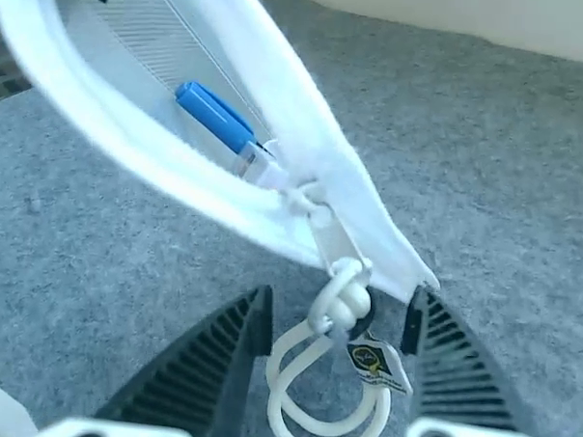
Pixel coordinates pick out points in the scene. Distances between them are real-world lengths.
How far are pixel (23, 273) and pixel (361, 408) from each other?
24.0 cm

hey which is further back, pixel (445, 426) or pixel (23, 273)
pixel (23, 273)

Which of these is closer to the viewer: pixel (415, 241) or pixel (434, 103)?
pixel (415, 241)

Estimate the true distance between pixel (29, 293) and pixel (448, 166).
30.3 cm

